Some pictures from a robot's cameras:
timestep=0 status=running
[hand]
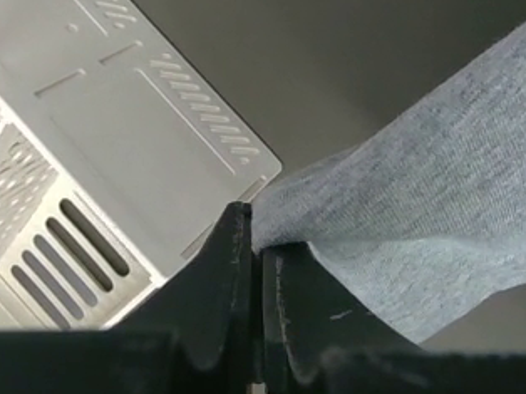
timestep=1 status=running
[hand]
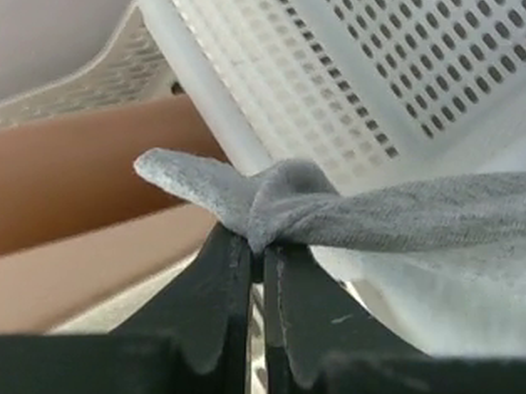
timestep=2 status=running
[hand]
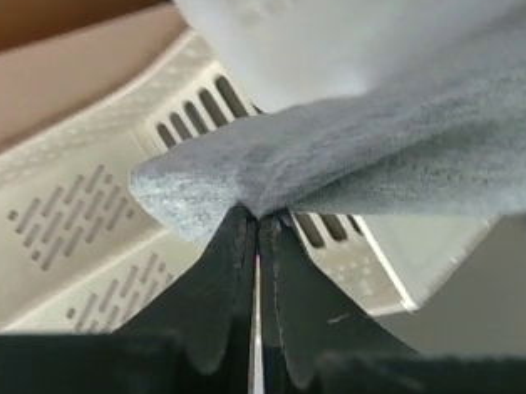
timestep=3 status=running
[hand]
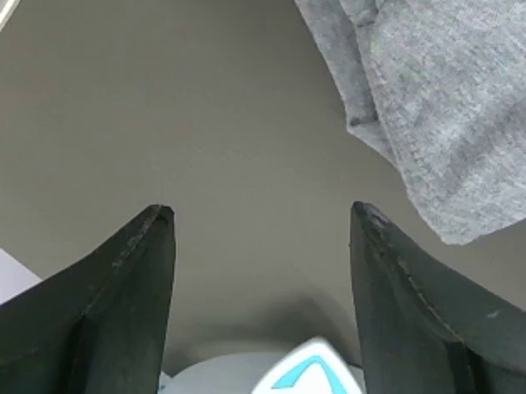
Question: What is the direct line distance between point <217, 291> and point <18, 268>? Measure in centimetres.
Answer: ~12.8 cm

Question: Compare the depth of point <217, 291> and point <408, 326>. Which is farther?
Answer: Point <217, 291> lies farther out.

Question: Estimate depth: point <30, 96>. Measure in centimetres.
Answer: It's about 26.1 cm away.

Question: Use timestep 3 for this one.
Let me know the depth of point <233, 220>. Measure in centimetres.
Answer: It's about 27.1 cm away.

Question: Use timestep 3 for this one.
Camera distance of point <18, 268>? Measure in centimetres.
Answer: Somewhere near 36.8 cm.

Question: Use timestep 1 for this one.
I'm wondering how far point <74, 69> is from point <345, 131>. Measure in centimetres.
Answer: That's roughly 26.5 cm.

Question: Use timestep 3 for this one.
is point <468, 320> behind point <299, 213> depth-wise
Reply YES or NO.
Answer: NO

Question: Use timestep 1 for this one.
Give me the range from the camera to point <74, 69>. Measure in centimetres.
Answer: The depth is 54.4 cm.

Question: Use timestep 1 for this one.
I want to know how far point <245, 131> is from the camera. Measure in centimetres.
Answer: I'd estimate 37.1 cm.

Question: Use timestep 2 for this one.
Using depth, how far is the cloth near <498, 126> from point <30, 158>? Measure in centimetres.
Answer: Estimated: 30.6 cm.

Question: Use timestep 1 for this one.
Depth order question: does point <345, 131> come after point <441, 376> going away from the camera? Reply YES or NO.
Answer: YES

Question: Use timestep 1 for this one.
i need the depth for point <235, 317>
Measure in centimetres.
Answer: It's about 8.6 cm away.

